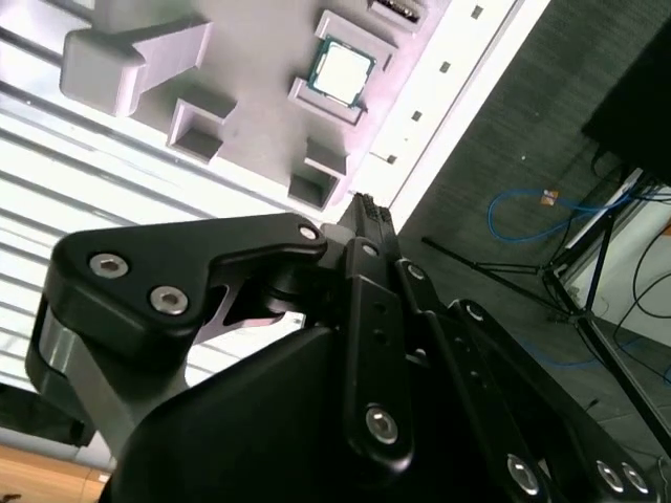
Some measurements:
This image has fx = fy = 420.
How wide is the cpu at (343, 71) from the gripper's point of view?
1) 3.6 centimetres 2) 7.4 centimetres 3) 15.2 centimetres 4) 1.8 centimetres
1)
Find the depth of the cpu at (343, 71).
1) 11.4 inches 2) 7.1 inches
1)
